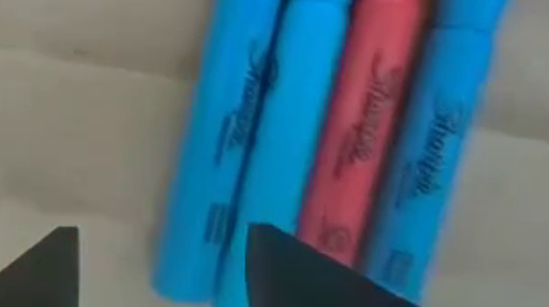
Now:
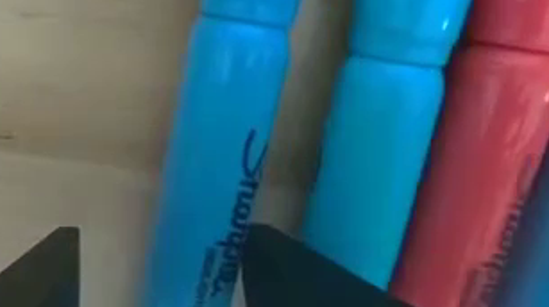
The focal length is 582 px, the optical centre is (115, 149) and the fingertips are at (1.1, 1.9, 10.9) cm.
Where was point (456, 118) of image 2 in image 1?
[356, 34]
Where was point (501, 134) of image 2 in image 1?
[383, 45]
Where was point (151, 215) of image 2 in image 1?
[187, 100]
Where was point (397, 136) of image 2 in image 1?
[320, 47]
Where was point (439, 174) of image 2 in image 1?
[346, 71]
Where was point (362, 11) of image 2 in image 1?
out of view
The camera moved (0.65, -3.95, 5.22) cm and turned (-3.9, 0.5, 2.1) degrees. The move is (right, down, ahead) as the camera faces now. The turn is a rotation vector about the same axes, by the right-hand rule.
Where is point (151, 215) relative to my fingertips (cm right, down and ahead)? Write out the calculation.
In image 1: (187, 100)
Lens distortion: small
Without the rotation = (187, 100) rotated by (3.9, -0.5, -2.1) degrees = (180, 57)
Parallax in y = 57 - 215 = -158 px
Pixels from centre = 57 - 149 = -92 px
Depth = (focal length · move down - pixels from centre · move ahead) / parallax = (582 · (-3.95) - (-92) · 5.22) / (-158) = (-2298.9 - (-480.24)) / (-158) = -1818.66 / (-158) = 11.5 cm
Right of the camera = (x - centre x) · depth / focal length = (151 - 115) · 11.5 / 582 = 0.7 cm
Down from the camera = (y - centre y) · depth / focal length = (215 - 149) · 11.5 / 582 = 1.3 cm
From the fingertips = (right, down, depth) - fingertips = (0.7, 1.3, 11.5) - (1.1, 1.9, 10.9) = (-0.4, -0.6, 0.6) cm
Is that point where the fingertips would close? maybe
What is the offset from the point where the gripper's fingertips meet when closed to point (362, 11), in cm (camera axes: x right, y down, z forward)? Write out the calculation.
In image 1: out of view, so can't triangulate
Depth ≈ 9.1 cm
Right of the camera = (x - centre x) · depth / focal length = (362 - 115) · 9.1 / 582 = 3.9 cm
Down from the camera = (y - centre y) · depth / focal length = (11 - 149) · 9.1 / 582 = -2.2 cm
From the fingertips = (right, down, depth) - fingertips = (3.9, -2.2, 9.1) - (1.1, 1.9, 10.9) = (2.8, -4.1, -1.8) cm
Is that point where the fingertips would close? no
